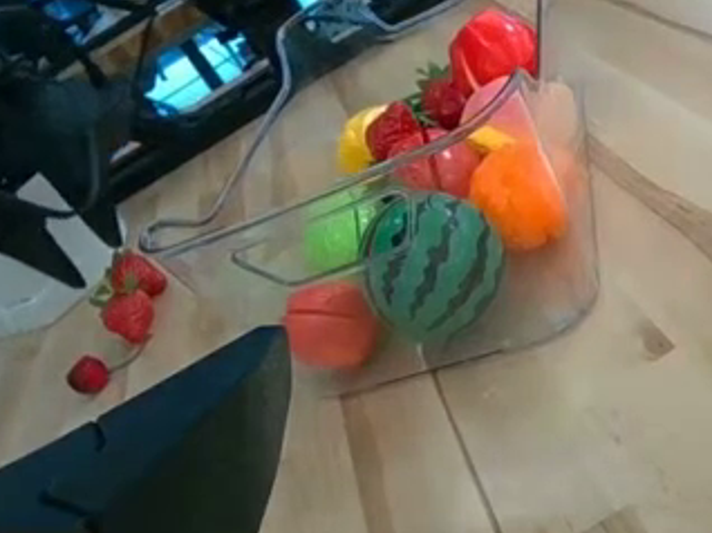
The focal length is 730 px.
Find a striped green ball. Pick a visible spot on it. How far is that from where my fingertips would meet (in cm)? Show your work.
Where the fingertips would meet: pixel (534, 359), depth ~ 10.9 cm
Striped green ball: pixel (433, 278), depth ~ 28.7 cm
Ahead = object depth - fingertip depth = 28.7 - 10.9 = 17.8 cm
Right of the fingertips ~ -2.2 cm
Down from the fingertips ~ -0.1 cm
Distance = sqrt(ahead**2 + right**2 + down**2) = sqrt(17.8**2 + (-2.2)**2 + (-0.1)**2) = 17.9 cm
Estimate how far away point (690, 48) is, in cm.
42.4
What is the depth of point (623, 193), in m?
0.35
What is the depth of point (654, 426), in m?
0.25
